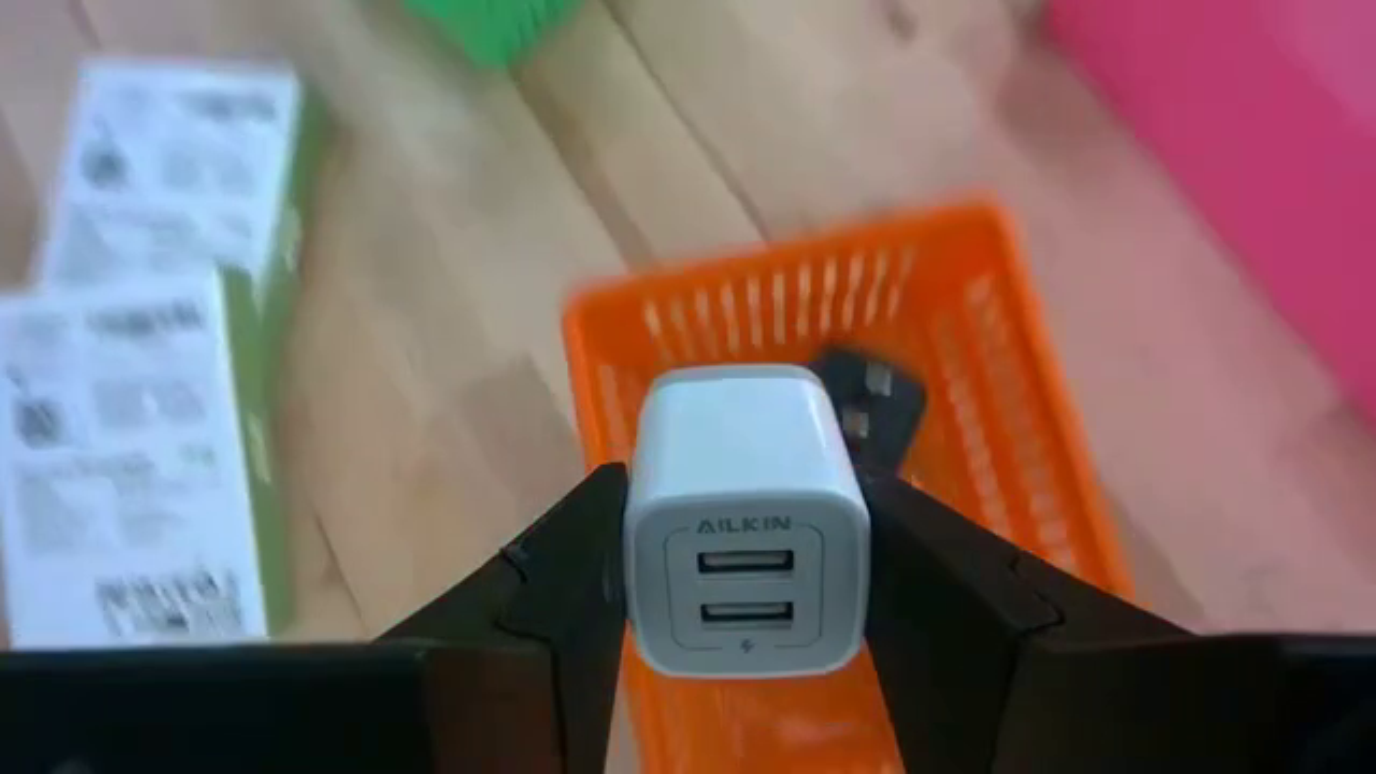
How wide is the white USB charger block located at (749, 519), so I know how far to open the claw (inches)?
I'd put it at 1.2 inches.
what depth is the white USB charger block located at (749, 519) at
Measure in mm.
I'd say 86 millimeters.
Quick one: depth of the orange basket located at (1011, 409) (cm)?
Roughly 17.3 centimeters.
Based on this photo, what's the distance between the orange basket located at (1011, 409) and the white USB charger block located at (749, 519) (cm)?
That's roughly 11.3 centimeters.
